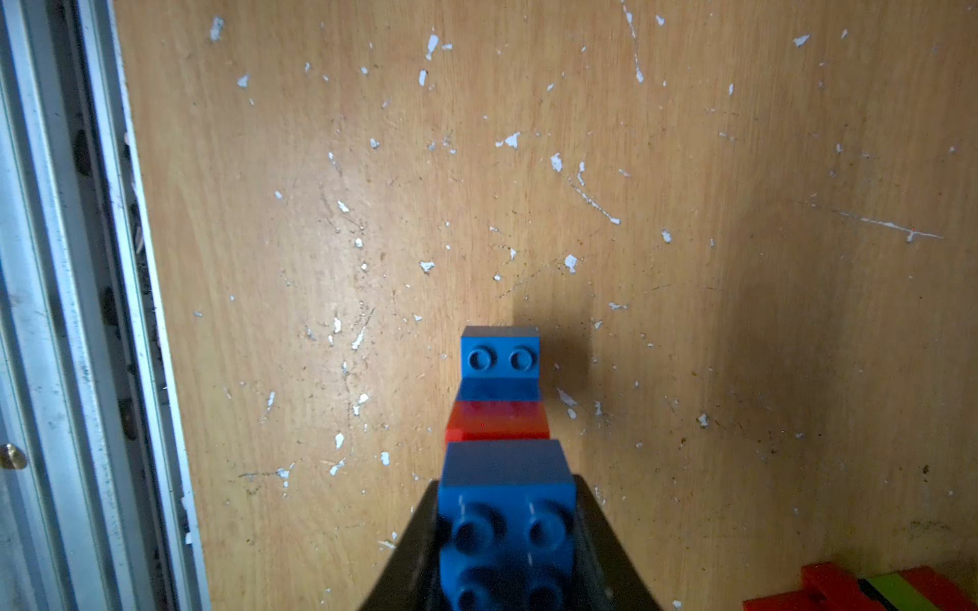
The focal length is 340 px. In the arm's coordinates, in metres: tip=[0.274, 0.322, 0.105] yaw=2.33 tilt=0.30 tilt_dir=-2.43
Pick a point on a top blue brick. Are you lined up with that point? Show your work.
Top blue brick: at (500, 351)
Spot straight below the gripper: (497, 498)
Error right in the image ≈ 0.002 m
Error up in the image ≈ 0.027 m
Image right, in the arm's axes = (cos(yaw), sin(yaw)) = (cos(2.33), sin(2.33)) = (-0.688, 0.725)
Image up, in the arm's axes = (-sin(yaw), cos(yaw)) = (-0.725, -0.688)
Move = error right · image right + error up · image up = 0.002 · (-0.688, 0.725) + 0.027 · (-0.725, -0.688) = (-0.021, -0.017) m
New position = tip + move = (0.274, 0.322) + (-0.021, -0.017) = (0.253, 0.305) m
Length of the move = √((-0.021)² + (-0.017)²) = 0.027 m
Lined up (within 0.02 m)? 0.027 ≥ 0.02, so no
